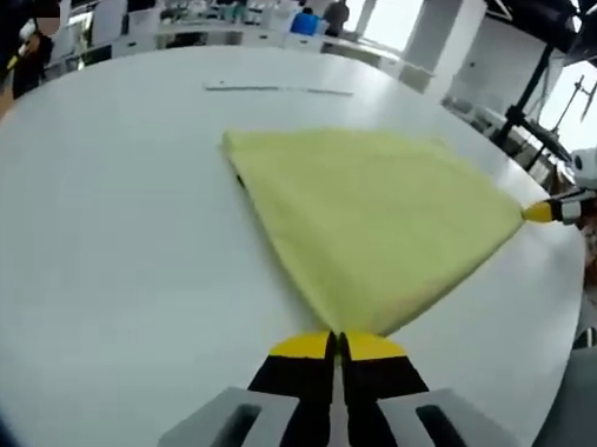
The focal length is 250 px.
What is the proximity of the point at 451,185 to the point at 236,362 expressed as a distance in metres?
0.291

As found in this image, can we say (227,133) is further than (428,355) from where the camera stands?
Yes

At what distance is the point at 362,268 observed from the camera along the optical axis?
0.154 meters

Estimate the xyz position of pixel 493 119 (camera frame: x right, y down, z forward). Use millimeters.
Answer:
(1616, -913, 1504)

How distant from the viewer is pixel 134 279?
12.6 centimetres

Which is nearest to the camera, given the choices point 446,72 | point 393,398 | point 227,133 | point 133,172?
point 393,398

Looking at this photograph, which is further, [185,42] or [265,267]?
[185,42]

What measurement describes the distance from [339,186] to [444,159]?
0.711ft

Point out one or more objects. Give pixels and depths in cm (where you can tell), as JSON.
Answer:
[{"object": "yellow garment", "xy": [362, 227], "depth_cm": 18.0}, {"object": "white table", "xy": [90, 244]}]

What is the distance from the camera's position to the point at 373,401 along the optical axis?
0.194ft

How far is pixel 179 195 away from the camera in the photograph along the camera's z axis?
17.9 cm

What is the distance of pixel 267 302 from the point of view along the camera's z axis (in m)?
0.134

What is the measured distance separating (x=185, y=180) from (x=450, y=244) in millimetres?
232

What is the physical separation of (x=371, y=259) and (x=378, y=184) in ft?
0.306

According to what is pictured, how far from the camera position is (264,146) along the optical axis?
23.8 cm

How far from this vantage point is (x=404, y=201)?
0.700 ft

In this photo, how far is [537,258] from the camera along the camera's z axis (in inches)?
8.15

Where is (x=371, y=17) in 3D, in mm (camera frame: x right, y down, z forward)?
(1458, -4821, 4147)
